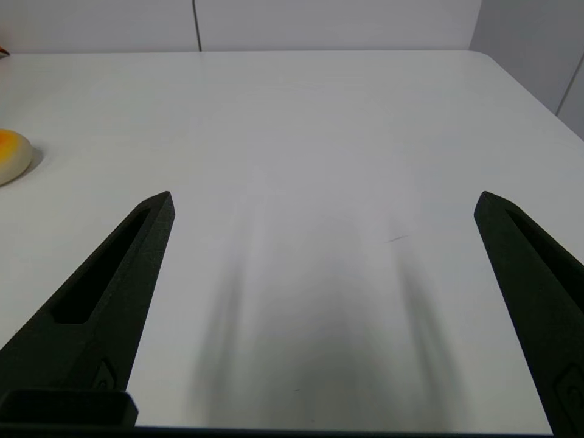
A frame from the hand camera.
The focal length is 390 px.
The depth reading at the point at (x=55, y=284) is 0.252 m.
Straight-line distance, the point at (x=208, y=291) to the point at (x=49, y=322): 0.169 m.
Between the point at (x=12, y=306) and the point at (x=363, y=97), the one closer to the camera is the point at (x=12, y=306).
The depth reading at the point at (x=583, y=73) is 0.492 m.
